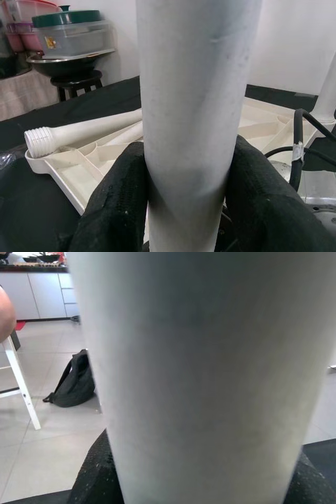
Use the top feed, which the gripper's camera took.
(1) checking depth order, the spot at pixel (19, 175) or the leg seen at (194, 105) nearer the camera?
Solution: leg seen at (194, 105)
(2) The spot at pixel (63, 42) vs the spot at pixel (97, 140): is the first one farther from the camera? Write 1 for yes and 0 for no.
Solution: 1
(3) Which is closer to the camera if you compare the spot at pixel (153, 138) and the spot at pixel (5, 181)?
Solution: spot at pixel (153, 138)
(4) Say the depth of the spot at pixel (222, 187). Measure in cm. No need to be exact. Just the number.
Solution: 7
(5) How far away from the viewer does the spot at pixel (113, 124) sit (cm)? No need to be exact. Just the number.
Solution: 43
